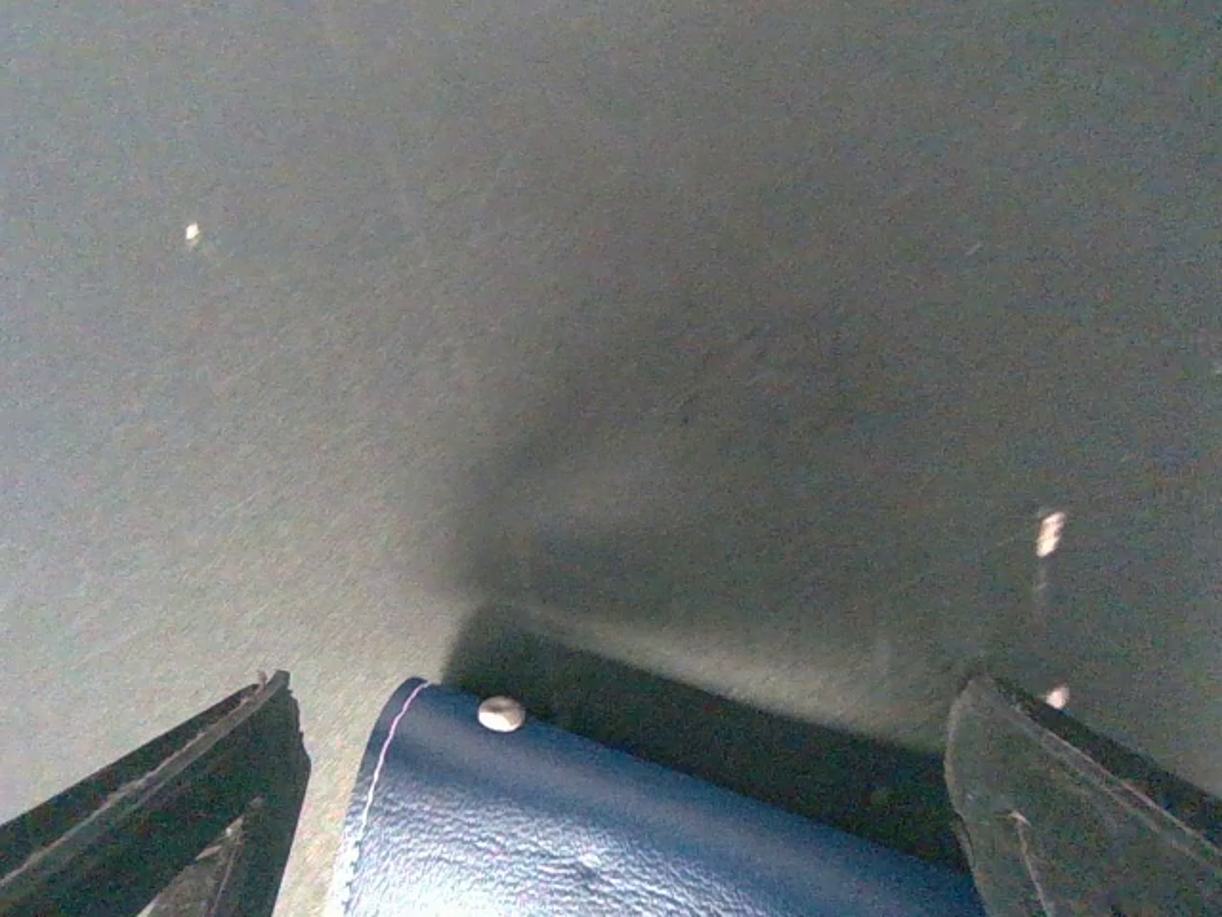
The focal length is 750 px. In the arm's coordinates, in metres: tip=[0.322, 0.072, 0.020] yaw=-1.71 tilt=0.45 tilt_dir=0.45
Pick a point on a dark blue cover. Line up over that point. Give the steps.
Dark blue cover: pixel (472, 820)
Spot straight below the gripper: (651, 678)
Offset right in the picture ≈ -0.019 m
Offset up in the picture ≈ -0.014 m
Picture right, in the arm's axes = (cos(yaw), sin(yaw)) = (cos(-1.71), sin(-1.71)) = (-0.139, -0.990)
Picture up, in the arm's axes = (-sin(yaw), cos(yaw)) = (0.990, -0.139)
Move = offset right * picture right + offset up * picture up = -0.019 * (-0.139, -0.990) + (-0.014) * (0.990, -0.139) = (-0.011, 0.021) m
Target = tip + move = (0.322, 0.072) + (-0.011, 0.021) = (0.311, 0.093) m
Distance to move = sqrt((-0.011)^2 + 0.021^2) = 0.024 m
Lined up to begin with (within 0.02 m)? 0.024 >= 0.02, so no
